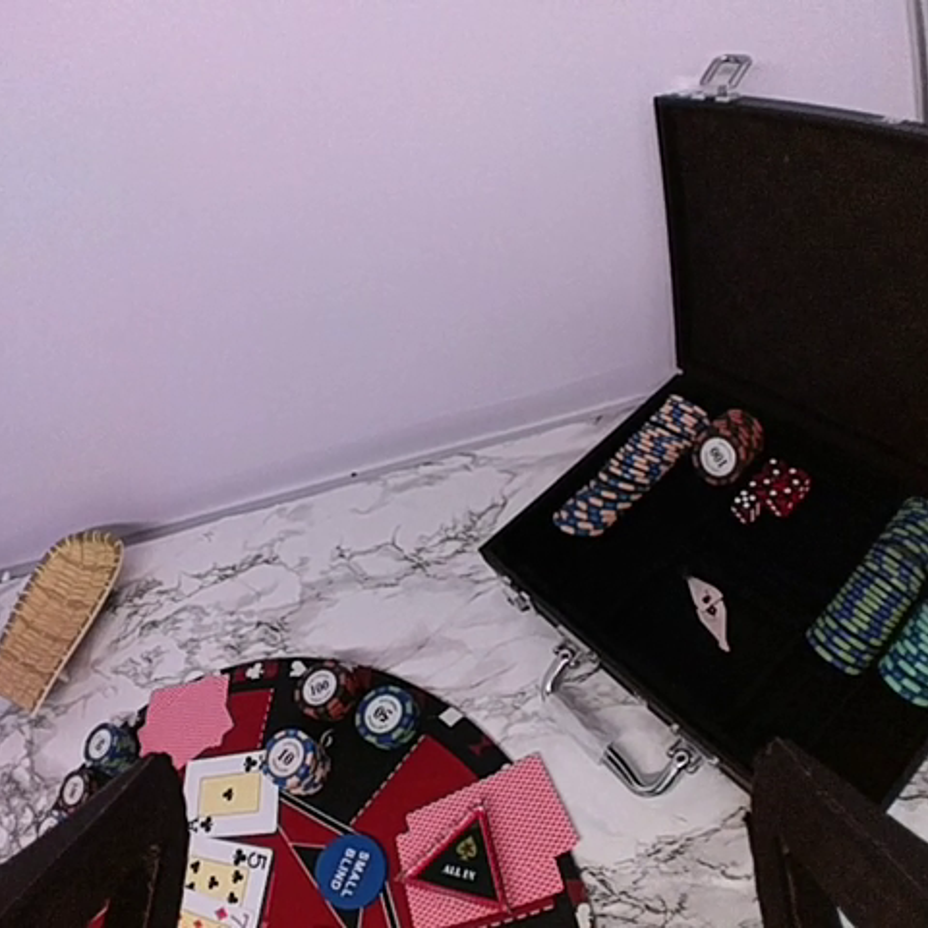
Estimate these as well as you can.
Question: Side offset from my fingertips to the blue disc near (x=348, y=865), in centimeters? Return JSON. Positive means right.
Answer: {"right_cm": -6.9}

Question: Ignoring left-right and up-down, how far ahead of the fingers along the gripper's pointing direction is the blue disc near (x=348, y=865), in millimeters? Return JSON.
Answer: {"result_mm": 143}

